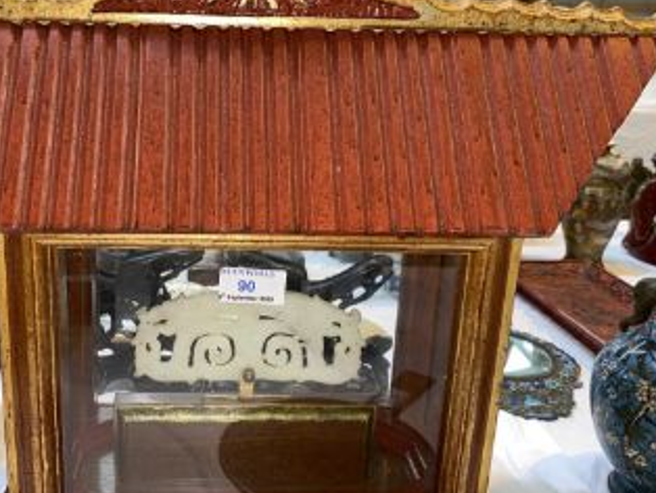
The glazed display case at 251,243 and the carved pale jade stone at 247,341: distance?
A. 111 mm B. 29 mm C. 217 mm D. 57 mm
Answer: A. 111 mm
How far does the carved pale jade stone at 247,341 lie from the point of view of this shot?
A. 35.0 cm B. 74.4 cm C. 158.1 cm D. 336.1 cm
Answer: B. 74.4 cm
